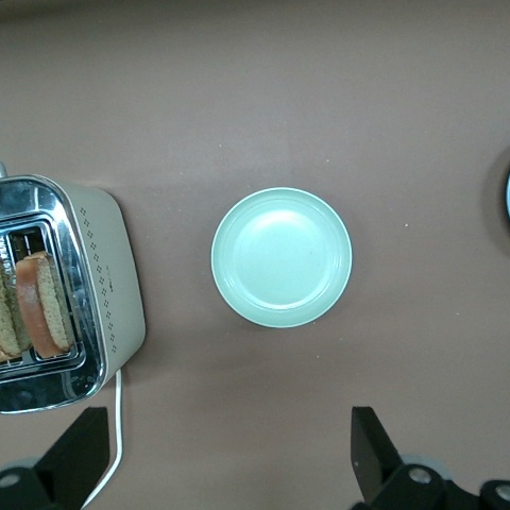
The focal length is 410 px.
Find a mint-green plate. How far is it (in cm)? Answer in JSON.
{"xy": [281, 249], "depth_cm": 59.5}
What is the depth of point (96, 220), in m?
0.485
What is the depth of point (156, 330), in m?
0.614
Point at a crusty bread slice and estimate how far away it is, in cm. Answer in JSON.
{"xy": [43, 305], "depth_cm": 39.0}
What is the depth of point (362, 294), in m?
0.610
